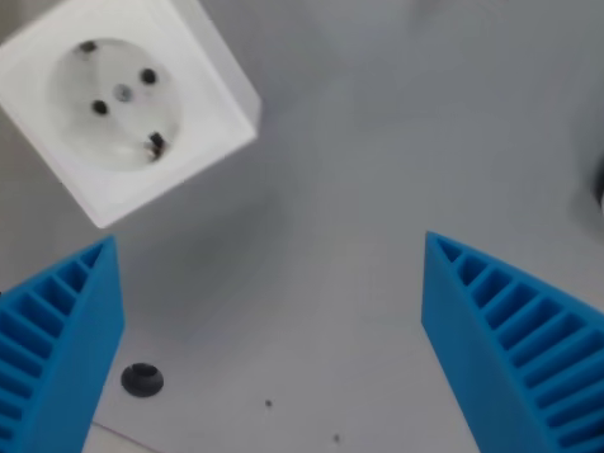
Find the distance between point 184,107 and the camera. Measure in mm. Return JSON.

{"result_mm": 223}

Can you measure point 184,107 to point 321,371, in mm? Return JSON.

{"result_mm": 145}

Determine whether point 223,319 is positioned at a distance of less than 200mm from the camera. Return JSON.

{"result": false}

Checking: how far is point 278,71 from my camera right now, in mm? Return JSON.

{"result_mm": 272}

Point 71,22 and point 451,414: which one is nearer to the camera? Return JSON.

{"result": "point 71,22"}

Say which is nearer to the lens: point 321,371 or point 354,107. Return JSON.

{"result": "point 354,107"}

